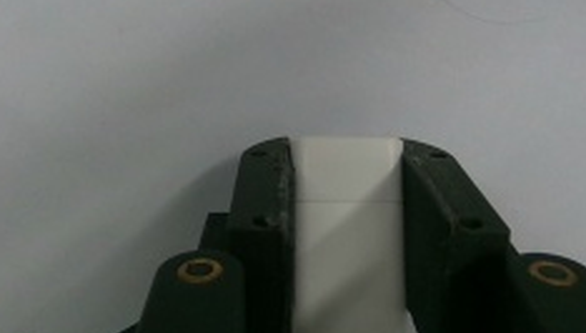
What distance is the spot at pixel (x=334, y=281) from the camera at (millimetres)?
around 80 millimetres
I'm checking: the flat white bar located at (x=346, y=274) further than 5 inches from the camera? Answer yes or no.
no
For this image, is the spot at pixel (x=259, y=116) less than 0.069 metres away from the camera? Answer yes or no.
no
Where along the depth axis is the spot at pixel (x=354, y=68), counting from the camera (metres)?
around 0.119 metres
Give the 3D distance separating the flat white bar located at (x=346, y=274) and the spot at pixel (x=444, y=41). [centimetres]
around 6.5 centimetres
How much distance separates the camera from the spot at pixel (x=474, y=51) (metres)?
around 0.121 metres
